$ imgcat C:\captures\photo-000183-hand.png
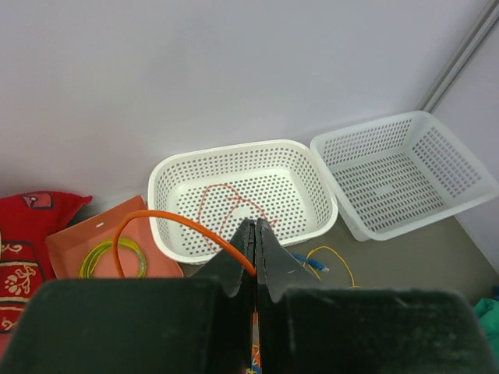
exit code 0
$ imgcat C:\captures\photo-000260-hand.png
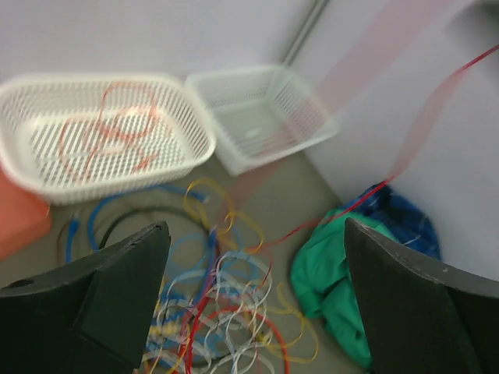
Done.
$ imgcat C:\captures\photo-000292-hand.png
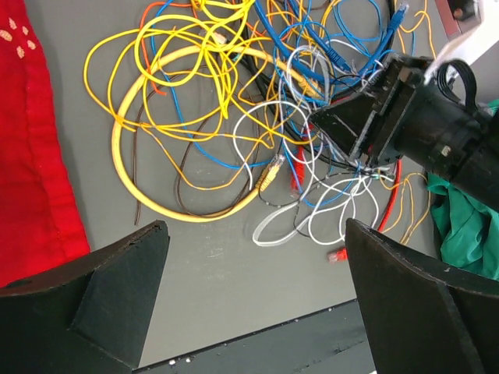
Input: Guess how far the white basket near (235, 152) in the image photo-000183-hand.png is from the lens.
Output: 0.672 m
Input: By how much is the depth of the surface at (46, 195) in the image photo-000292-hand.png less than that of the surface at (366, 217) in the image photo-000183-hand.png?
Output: 0.465 m
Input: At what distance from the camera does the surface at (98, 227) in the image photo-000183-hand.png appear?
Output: 0.595 m
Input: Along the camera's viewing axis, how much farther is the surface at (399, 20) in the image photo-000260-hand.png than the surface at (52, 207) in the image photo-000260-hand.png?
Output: 0.118 m
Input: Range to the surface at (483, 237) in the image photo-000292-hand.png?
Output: 0.438 m
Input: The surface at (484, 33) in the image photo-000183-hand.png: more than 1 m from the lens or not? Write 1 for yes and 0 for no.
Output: 0
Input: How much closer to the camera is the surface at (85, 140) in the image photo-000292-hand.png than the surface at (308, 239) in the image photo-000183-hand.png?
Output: 0.360 m
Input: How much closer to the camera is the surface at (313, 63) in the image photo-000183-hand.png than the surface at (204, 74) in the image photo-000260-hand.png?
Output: 0.149 m
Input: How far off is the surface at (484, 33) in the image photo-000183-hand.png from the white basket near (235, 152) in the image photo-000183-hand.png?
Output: 0.546 m
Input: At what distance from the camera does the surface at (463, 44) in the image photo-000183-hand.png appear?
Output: 0.622 m
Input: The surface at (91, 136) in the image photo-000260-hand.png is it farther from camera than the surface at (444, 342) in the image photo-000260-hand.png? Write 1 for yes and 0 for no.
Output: 1
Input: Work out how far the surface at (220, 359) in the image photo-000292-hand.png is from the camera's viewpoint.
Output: 0.312 m
